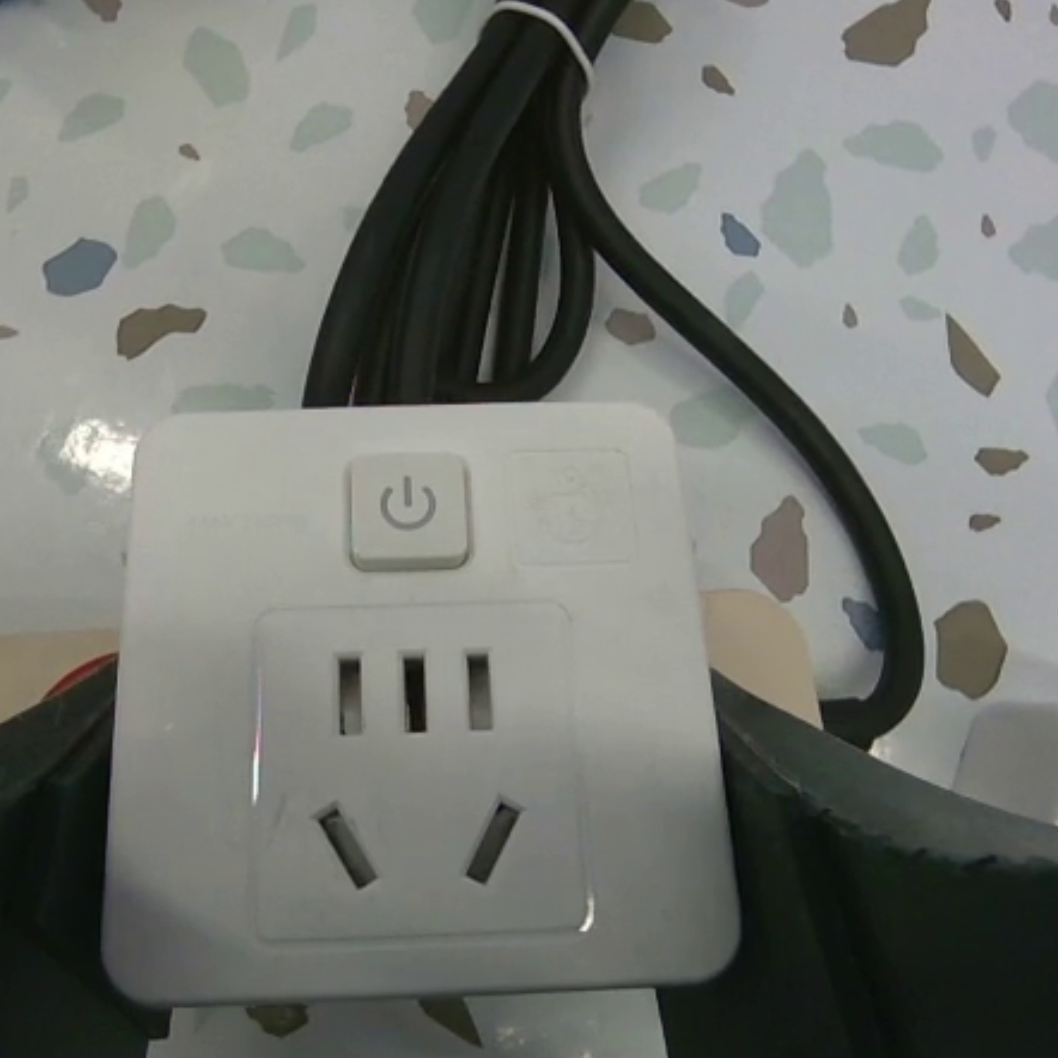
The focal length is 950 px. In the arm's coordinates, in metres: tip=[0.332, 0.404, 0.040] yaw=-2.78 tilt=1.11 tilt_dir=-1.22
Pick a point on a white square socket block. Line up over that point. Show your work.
White square socket block: pixel (422, 779)
Going straight down, the gripper lands at: (414, 637)
Gap right in the image ~ 0.001 m
Gap up in the image ~ -0.020 m
Image right, in the arm's axes = (cos(yaw), sin(yaw)) = (cos(-2.78), sin(-2.78)) = (-0.935, -0.354)
Image up, in the arm's axes = (-sin(yaw), cos(yaw)) = (0.354, -0.935)
Move = gap right * image right + gap up * image up = 0.001 * (-0.935, -0.354) + (-0.020) * (0.354, -0.935) = (-0.008, 0.018) m
New position = tip + move = (0.332, 0.404) + (-0.008, 0.018) = (0.324, 0.422) m
Length of the move = sqrt((-0.008)**2 + 0.018**2) = 0.01970 m
Lined up before moving (within 0.02 m)? 0.01970 < 0.02, so yes
